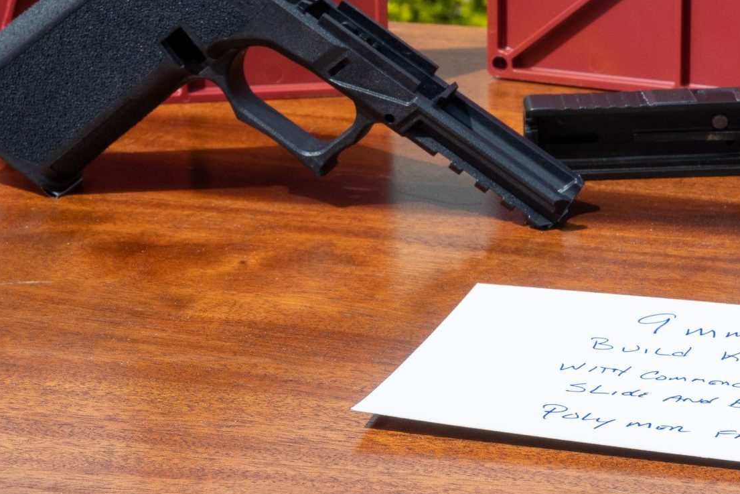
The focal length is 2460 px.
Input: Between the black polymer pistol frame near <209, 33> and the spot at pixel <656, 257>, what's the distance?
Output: Roughly 14.9 centimeters.
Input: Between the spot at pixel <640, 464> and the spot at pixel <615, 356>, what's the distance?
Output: Roughly 5.1 centimeters.
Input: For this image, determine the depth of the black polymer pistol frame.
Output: Roughly 73.9 centimeters.
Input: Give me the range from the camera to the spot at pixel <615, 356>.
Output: Roughly 64.5 centimeters.
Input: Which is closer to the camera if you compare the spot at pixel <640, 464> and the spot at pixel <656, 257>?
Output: The spot at pixel <640, 464>.
